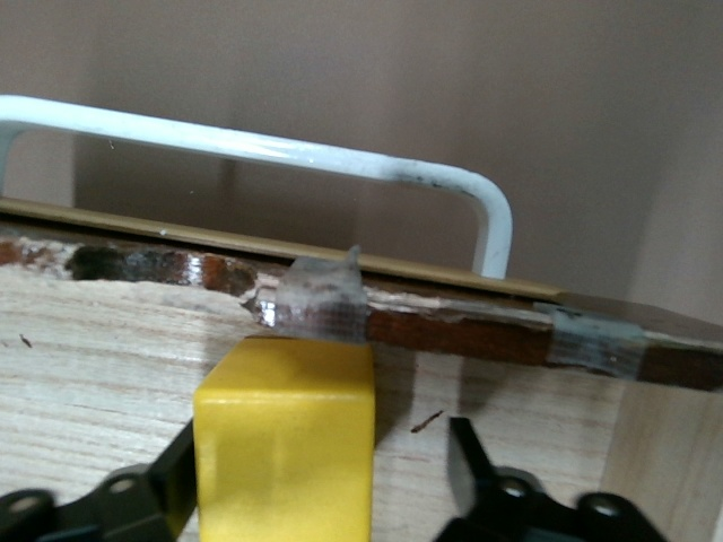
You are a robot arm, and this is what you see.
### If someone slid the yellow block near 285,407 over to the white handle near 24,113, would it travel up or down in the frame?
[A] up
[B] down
A

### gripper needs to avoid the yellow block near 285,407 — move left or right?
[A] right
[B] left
A

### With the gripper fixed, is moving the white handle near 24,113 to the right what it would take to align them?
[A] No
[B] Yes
B

